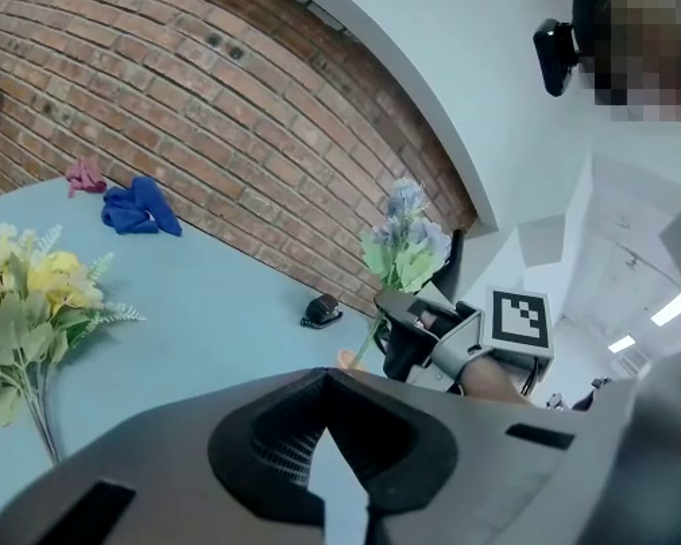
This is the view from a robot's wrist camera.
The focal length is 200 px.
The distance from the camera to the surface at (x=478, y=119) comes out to four hundred seventy-nine millimetres.
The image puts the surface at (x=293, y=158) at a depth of four hundred ninety millimetres.
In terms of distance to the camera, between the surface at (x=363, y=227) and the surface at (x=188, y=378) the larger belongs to the surface at (x=363, y=227).
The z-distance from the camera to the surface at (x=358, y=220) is six hundred fifty-seven millimetres.
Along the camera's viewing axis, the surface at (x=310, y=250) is six hundred forty-three millimetres out.
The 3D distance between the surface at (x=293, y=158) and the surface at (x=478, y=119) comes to five hundred eighty millimetres.
